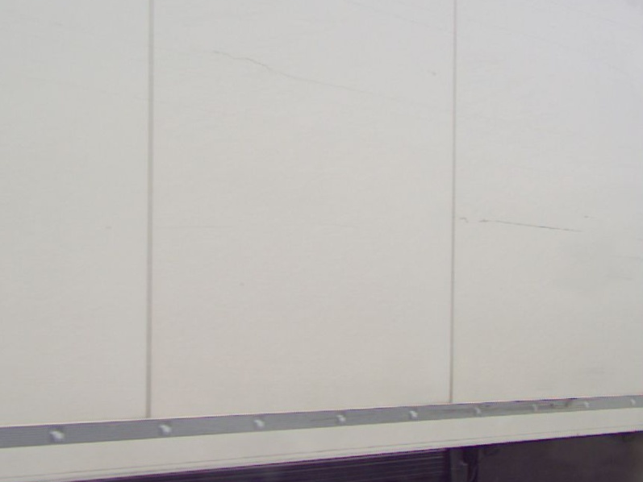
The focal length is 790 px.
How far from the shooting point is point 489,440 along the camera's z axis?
10.0ft

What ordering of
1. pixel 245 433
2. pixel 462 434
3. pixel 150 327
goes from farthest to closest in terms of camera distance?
pixel 462 434, pixel 245 433, pixel 150 327

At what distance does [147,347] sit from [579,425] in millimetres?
1847

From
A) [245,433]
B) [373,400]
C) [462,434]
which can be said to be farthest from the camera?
[462,434]

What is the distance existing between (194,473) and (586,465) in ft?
6.68

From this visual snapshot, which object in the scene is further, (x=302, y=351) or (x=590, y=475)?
(x=590, y=475)

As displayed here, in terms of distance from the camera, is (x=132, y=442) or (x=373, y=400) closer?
(x=132, y=442)

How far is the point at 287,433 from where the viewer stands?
2411 millimetres

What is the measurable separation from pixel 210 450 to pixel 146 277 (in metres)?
0.52

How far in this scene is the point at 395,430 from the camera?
272cm

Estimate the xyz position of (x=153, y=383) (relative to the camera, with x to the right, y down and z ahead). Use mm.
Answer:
(-470, 382, 2180)

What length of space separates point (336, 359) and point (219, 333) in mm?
482

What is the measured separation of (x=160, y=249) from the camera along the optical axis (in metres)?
2.18

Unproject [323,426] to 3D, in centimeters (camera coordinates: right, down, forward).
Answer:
(1, 56, 250)

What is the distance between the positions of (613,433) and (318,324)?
5.22 feet

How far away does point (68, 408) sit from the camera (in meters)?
1.96

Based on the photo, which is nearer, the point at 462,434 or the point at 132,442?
the point at 132,442

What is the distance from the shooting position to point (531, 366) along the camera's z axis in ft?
10.7

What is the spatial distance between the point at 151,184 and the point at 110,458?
0.74 m

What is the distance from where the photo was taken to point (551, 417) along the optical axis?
3237 millimetres

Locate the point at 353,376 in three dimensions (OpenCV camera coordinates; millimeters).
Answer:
(108, 437, 2680)

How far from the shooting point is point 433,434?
283 cm

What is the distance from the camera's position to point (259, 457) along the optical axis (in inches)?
94.3
